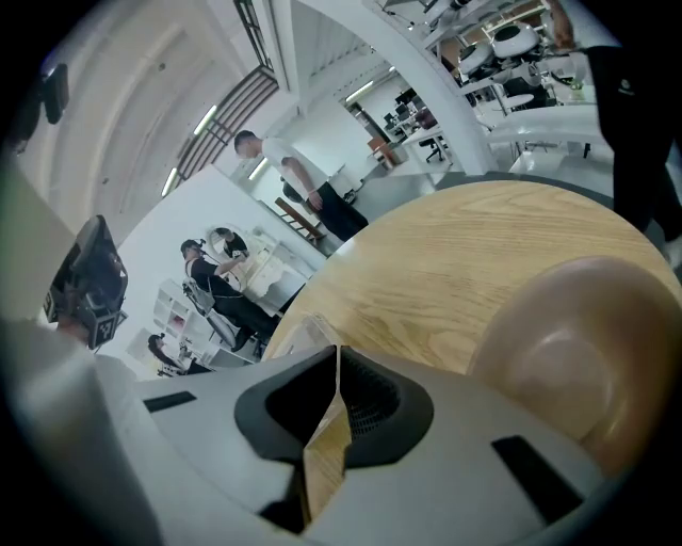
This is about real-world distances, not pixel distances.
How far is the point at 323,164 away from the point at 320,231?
5.531 feet

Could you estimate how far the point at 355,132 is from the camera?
3.003 meters

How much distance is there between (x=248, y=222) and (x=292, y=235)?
506 millimetres

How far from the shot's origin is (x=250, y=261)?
177.5 cm

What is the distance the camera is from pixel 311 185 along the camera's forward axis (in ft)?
3.494

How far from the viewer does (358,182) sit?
11.504 feet

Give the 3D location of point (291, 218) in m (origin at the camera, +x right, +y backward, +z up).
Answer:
(-0.970, -2.936, 1.026)

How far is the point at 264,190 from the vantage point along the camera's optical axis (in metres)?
3.292

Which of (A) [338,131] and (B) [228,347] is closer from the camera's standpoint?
(B) [228,347]

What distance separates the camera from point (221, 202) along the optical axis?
1415 millimetres

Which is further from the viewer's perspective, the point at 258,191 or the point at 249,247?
the point at 258,191

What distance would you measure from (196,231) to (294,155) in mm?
1503

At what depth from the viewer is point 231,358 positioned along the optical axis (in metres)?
2.023

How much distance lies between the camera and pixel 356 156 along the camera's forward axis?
325.3cm

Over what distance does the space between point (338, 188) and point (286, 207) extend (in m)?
1.460

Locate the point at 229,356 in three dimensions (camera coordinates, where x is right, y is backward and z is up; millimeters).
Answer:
(-1713, -1992, -1307)

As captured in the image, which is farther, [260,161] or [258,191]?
[258,191]
